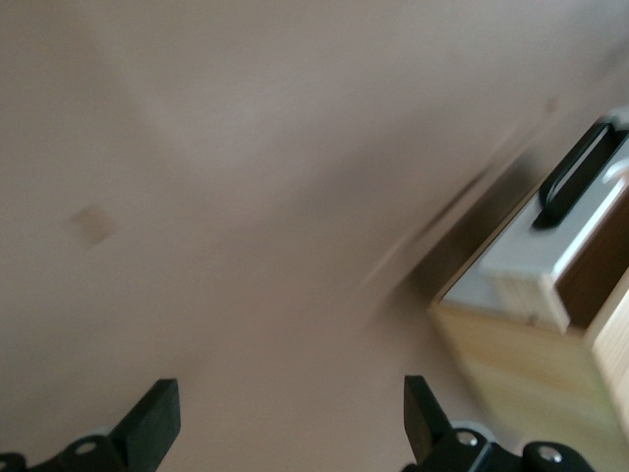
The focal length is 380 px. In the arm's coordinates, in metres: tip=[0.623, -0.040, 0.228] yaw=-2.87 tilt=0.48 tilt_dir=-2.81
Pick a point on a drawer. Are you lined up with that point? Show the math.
Drawer: at (550, 265)
Where the gripper would land: (196, 292)
Offset right in the image ≈ 0.283 m
Offset up in the image ≈ 0.024 m
Image right, in the arm's axes = (cos(yaw), sin(yaw)) = (cos(-2.87), sin(-2.87)) = (-0.963, -0.268)
Image up, in the arm's axes = (-sin(yaw), cos(yaw)) = (0.268, -0.963)
Move = offset right × image right + offset up × image up = 0.283 × (-0.963, -0.268) + 0.024 × (0.268, -0.963) = (-0.266, -0.099) m
New position = tip + move = (0.623, -0.040) + (-0.266, -0.099) = (0.357, -0.139) m
Length of the move = √((-0.266)² + (-0.099)²) = 0.284 m
Lined up (within 0.02 m)? 0.284 ≥ 0.02, so no
